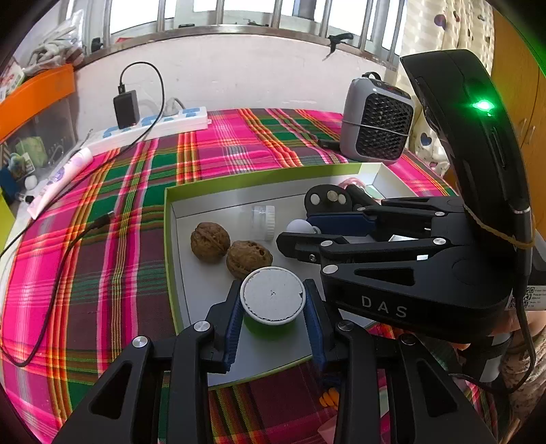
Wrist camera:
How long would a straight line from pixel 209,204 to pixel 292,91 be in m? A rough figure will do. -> 0.47 m.
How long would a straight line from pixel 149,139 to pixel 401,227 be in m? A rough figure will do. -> 0.38 m.
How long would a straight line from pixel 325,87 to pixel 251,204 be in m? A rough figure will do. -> 0.51 m.
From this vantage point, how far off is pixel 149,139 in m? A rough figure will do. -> 0.29 m.
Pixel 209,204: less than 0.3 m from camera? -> Yes.
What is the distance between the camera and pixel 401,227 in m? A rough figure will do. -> 0.13 m.
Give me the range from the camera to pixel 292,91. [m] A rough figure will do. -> 0.47 m.
